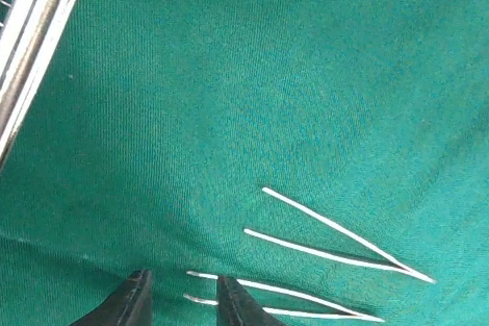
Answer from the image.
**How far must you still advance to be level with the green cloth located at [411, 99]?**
5.7cm

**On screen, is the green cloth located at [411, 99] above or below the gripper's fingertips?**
Above

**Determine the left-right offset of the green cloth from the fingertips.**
Right: 8.3cm

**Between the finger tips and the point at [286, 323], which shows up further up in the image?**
The finger tips

